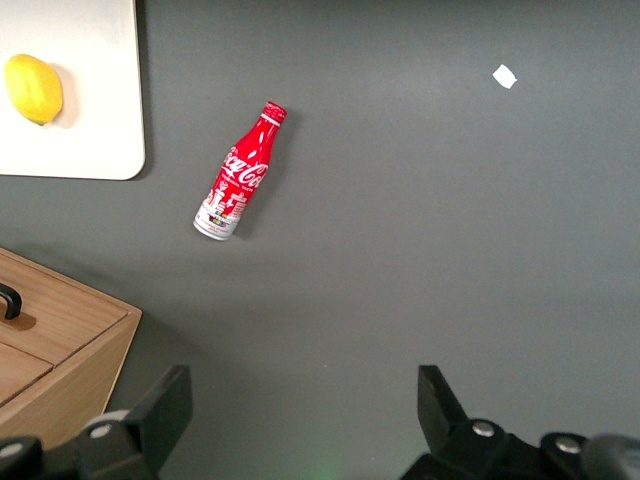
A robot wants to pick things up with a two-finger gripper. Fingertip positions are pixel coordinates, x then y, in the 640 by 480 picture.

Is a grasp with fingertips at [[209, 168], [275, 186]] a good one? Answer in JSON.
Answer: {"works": true}

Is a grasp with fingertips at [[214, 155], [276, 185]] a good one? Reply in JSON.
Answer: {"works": true}

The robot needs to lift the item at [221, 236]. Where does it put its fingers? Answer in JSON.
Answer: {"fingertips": [[221, 156], [269, 185]]}

